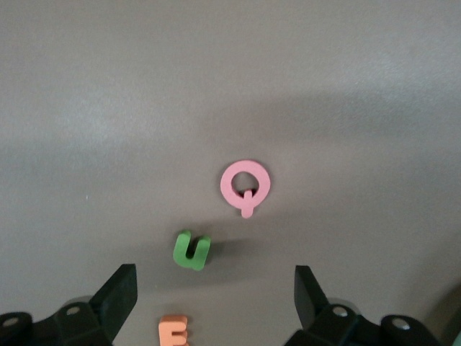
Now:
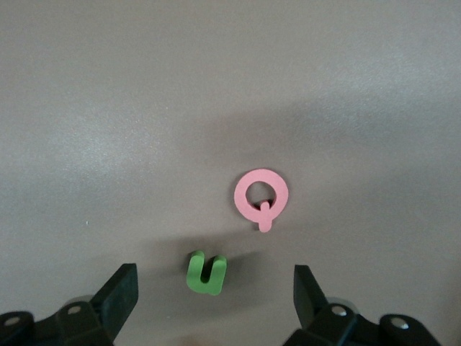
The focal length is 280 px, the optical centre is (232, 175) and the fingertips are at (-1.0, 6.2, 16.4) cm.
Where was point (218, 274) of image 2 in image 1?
[202, 252]
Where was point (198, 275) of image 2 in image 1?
[183, 251]
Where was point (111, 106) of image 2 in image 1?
[112, 92]
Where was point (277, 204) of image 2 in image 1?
[259, 193]
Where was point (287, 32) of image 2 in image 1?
[280, 33]
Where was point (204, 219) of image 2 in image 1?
[192, 202]
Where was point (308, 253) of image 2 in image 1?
[286, 239]
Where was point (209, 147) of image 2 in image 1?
[201, 136]
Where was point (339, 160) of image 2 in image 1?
[321, 157]
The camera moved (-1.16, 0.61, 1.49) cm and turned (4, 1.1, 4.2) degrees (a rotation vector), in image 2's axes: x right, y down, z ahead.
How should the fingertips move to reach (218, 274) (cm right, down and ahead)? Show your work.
In image 1: (202, 252)
Lens distortion: small
Corrected for the turn = (202, 252) rotated by (-4, -1.1, -4.2) degrees = (202, 276)
Shift in x = 202 − 218 = -16 px
Pixels from centre = 202 − 232 = -30 px
Depth = (focal length × move right − pixels from centre × move ahead) / shift = (280 × (-1.16) − (-30) × 1.49) / (-16) = (-324.8 − (-44.7)) / (-16) = -280.1 / (-16) = 17.5 cm
Right of the camera = (x − centre x) × depth / focal length = (218 − 232) × 17.5 / 280 = -0.9 cm
Down from the camera = (y − centre y) × depth / focal length = (274 − 175) × 17.5 / 280 = 6.2 cm
Offset = (right, down, depth) − fingertips = (-0.9, 6.2, 17.5) − (-1.0, 6.2, 16.4) = (0.1, 0.0, 1.1) cm
Would the fingertips close on that exact spot? maybe
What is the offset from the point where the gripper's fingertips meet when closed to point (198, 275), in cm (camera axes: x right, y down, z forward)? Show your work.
In image 1: (183, 251)
Lens distortion: small
Corrected for the turn = (183, 251) rotated by (-4, -1.1, -4.2) degrees = (183, 276)
Shift in x = 183 − 198 = -15 px
Pixels from centre = 183 − 232 = -49 px
Depth = (focal length × move right − pixels from centre × move ahead) / shift = (280 × (-1.16) − (-49) × 1.49) / (-15) = (-324.8 − (-73.01)) / (-15) = -251.79 / (-15) = 16.8 cm
Right of the camera = (x − centre x) × depth / focal length = (198 − 232) × 16.8 / 280 = -2.0 cm
Down from the camera = (y − centre y) × depth / focal length = (275 − 175) × 16.8 / 280 = 6.0 cm
Offset = (right, down, depth) − fingertips = (-2.0, 6.0, 16.8) − (-1.0, 6.2, 16.4) = (-1.0, -0.2, 0.4) cm
Would the fingertips close on that exact spot? yes
